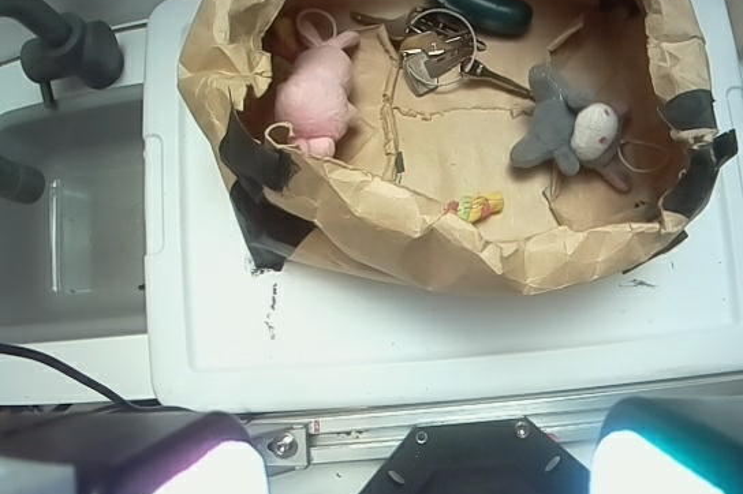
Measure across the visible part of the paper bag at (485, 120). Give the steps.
Real size: about 23.9 cm
Opposite edges: (195, 120), (713, 120)
Apparent size = 713 - 195 = 518 px
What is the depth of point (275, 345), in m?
0.299
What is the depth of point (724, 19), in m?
0.306
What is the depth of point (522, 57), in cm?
30.2
